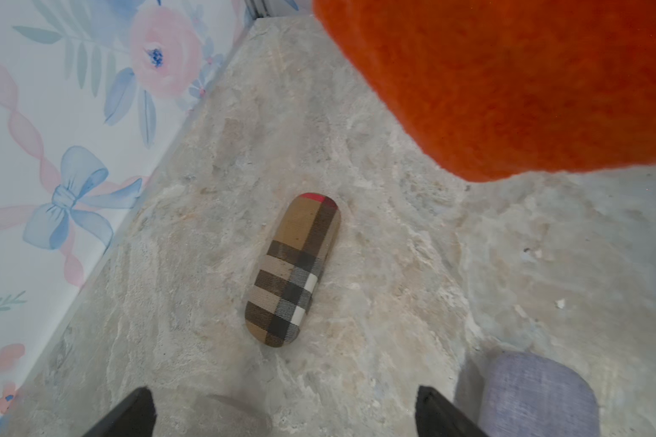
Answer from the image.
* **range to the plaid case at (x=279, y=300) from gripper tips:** 188 mm
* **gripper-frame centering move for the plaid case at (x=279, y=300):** left by 7 mm / down by 92 mm
